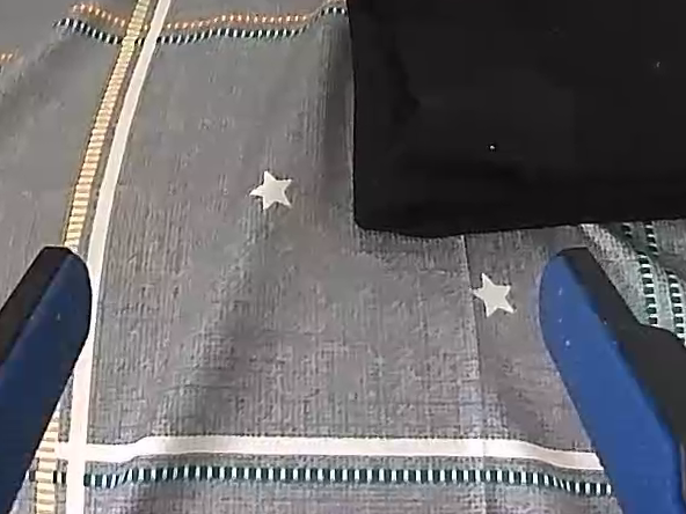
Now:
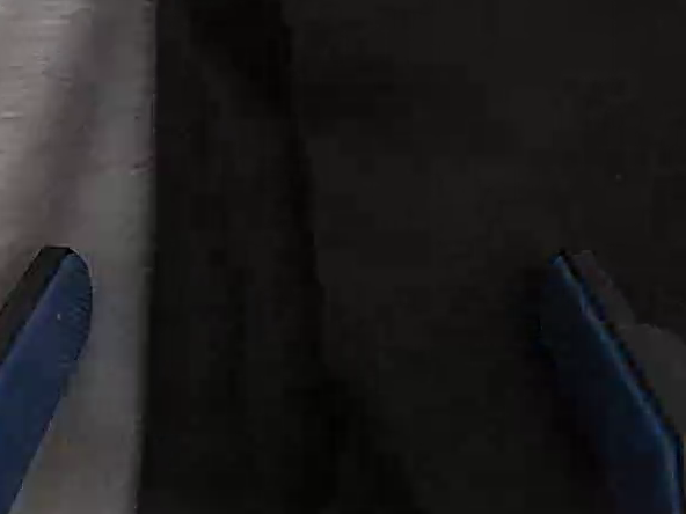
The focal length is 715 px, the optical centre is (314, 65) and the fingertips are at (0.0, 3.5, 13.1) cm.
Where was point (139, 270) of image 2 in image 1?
[350, 118]
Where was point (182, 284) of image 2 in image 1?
[360, 110]
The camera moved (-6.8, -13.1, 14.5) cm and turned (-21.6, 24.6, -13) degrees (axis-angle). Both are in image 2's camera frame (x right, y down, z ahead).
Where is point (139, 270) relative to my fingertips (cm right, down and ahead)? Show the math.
Match in image 1: (350, 118)
Lens distortion: small
With the camera's turn undone = (350, 118) rotated by (21.6, -24.6, 13) degrees = (41, -199)
Parallax in y = -199 - 270 = -469 px
Pixels from centre = -199 - 65 = -264 px
Depth = (focal length × move down - pixels from centre × move ahead) / parallax = (715 × (-13.1) - (-264) × 14.5) / (-469) = (-9366.5 - (-3828)) / (-469) = -5538.5 / (-469) = 11.8 cm
Right of the camera ≈ -3.0 cm
Down from the camera ≈ 3.6 cm
From the fingertips = (right, down, depth) - fingertips = (-3.0, 3.6, 11.8) - (0.0, 3.5, 13.1) = (-3.0, 0.1, -1.3) cm
Would the fingertips close on that exact spot? maybe
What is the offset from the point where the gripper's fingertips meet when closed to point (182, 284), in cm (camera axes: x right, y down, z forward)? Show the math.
Match in image 1: (360, 110)
Lens distortion: small
With the camera's turn undone = (360, 110) rotated by (21.6, -24.6, 13) degrees = (55, -204)
Parallax in y = -204 - 284 = -488 px
Pixels from centre = -204 - 65 = -269 px
Depth = (focal length × move down - pixels from centre × move ahead) / parallax = (715 × (-13.1) - (-269) × 14.5) / (-488) = (-9366.5 - (-3900.5)) / (-488) = -5466 / (-488) = 11.2 cm
Right of the camera ≈ -2.2 cm
Down from the camera ≈ 3.6 cm
From the fingertips = (right, down, depth) - fingertips = (-2.2, 3.6, 11.2) - (0.0, 3.5, 13.1) = (-2.2, 0.1, -1.9) cm
Would the fingertips close on that exact spot? maybe
